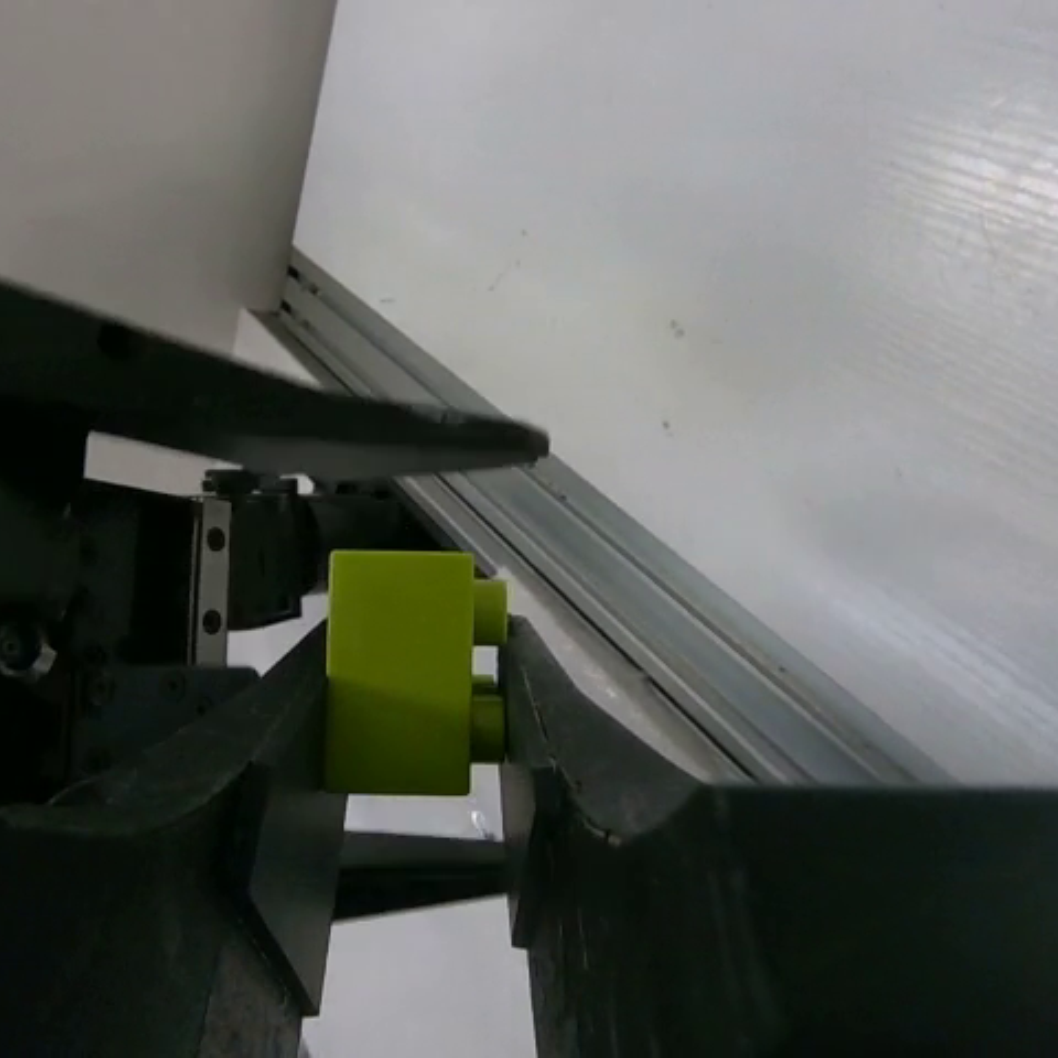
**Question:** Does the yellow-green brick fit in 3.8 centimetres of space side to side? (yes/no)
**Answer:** yes

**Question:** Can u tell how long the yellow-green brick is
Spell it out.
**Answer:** three centimetres

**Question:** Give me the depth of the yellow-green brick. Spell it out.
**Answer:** twelve centimetres

